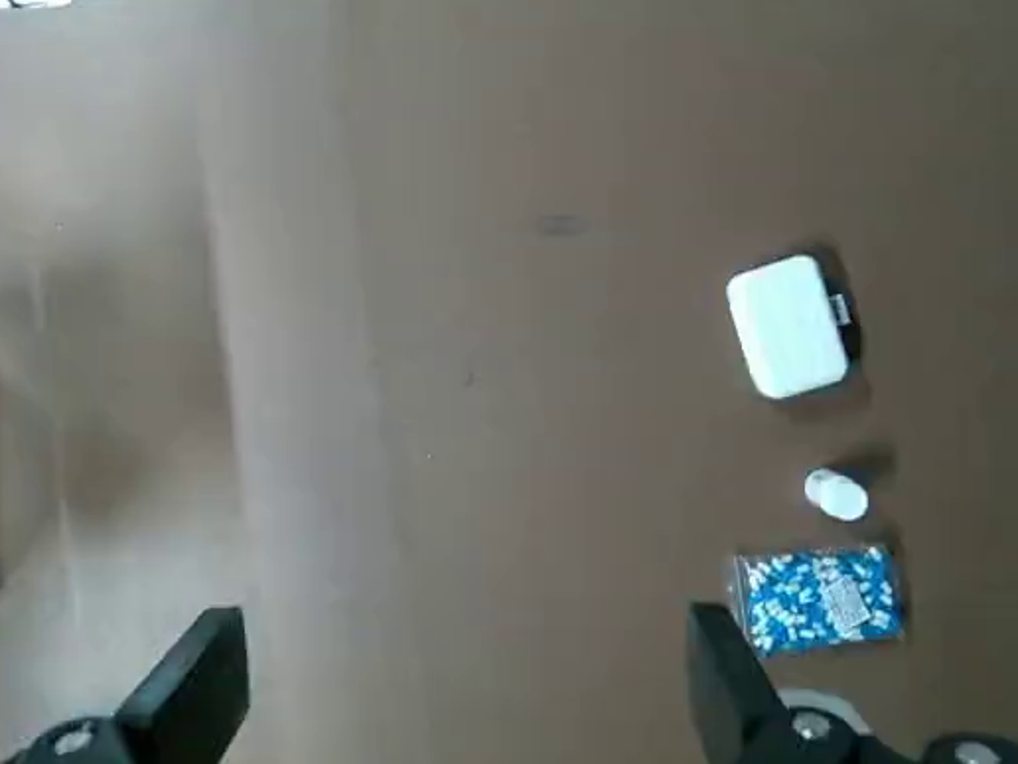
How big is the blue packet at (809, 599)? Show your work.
Real size: about 13.7 cm
Endpoints: (734, 606), (895, 593)
Apparent size = sqrt((895 - 734)^2 + (606 - 593)^2) = 162 px
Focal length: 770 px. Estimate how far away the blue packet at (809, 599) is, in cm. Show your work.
Distance = focal length * real size / apparent size = 770 * 13.7 / 162 = 65.1 cm
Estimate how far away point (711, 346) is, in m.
0.66
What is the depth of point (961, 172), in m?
0.65
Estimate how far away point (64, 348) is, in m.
0.68
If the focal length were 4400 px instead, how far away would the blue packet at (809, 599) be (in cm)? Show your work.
Distance = focal length * real size / apparent size = 4400 * 13.7 / 162 = 372.1 cm
